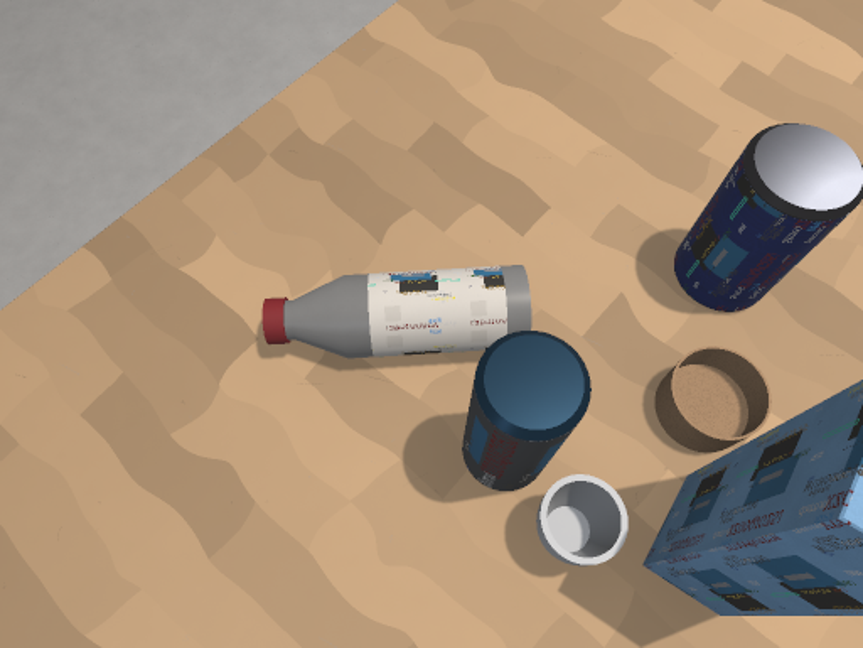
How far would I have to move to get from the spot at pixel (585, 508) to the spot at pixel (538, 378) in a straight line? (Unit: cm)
13.5 cm
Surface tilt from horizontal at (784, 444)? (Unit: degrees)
90 deg
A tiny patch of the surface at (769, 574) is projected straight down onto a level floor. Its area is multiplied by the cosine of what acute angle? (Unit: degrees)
90 deg
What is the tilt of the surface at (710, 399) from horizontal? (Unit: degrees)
0 deg
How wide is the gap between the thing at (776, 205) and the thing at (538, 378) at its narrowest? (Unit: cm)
14.6 cm
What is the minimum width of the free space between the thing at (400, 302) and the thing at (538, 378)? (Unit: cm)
3.4 cm
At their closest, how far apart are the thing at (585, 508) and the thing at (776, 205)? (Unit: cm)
16.0 cm
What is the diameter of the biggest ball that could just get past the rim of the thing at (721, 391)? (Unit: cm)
5.7 cm
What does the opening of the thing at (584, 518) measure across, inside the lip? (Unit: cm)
4.0 cm
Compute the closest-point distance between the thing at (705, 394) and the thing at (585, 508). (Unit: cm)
6.9 cm
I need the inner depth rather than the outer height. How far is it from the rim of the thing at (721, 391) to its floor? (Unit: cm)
2.7 cm
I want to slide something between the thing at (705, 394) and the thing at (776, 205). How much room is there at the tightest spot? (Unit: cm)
4.2 cm
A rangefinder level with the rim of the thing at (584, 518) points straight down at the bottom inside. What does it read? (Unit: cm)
4.6 cm
